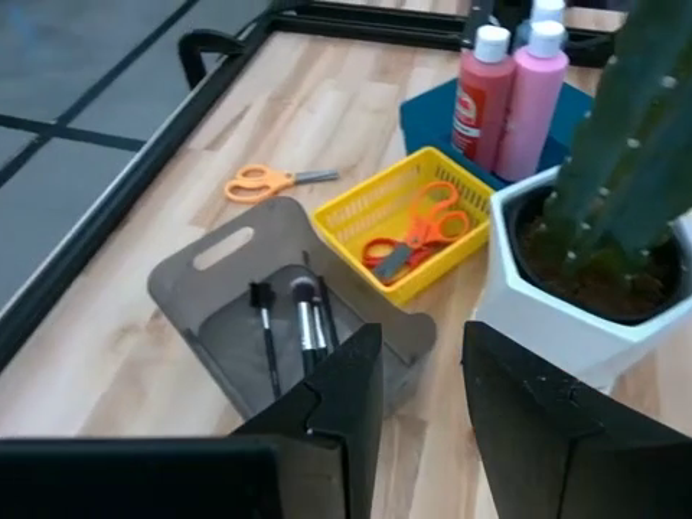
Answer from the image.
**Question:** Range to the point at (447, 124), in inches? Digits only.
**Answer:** 20.0

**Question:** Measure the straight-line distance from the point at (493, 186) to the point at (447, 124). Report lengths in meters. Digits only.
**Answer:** 0.115

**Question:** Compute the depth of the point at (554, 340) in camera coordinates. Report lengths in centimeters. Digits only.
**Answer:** 27.5

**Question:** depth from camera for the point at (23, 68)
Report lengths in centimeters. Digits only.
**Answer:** 251.7

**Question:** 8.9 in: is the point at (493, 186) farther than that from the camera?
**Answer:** yes

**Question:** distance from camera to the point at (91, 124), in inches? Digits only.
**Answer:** 85.7

